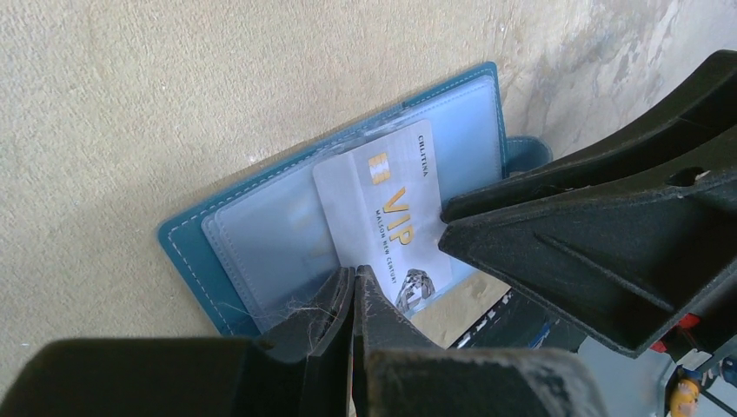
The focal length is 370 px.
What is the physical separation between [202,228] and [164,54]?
1.99 inches

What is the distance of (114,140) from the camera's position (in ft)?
0.33

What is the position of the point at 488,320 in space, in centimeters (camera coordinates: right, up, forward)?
(7.3, -6.9, 23.8)

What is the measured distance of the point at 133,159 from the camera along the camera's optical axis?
10.4 centimetres

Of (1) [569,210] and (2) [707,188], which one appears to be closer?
(2) [707,188]

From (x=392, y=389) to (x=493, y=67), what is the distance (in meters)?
0.18

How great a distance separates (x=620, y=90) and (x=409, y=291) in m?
0.22

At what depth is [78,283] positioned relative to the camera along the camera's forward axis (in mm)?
104

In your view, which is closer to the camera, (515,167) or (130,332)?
(130,332)

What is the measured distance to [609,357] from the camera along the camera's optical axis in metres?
0.39

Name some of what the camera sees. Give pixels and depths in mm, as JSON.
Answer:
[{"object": "teal-blue leather bifold card holder", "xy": [187, 239], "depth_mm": 115}, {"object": "silver plastic VIP card", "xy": [391, 217], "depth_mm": 155}, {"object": "beige counter", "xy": [130, 104], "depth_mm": 100}]

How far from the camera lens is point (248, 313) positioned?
131 millimetres

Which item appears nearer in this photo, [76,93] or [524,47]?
[76,93]

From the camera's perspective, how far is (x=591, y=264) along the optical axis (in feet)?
0.44

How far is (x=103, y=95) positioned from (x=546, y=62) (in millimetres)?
203

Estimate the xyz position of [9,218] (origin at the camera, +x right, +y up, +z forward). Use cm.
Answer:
(-9.1, -0.2, 9.2)

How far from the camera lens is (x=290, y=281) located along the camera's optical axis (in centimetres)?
13.7

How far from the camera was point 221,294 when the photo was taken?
12.4 cm
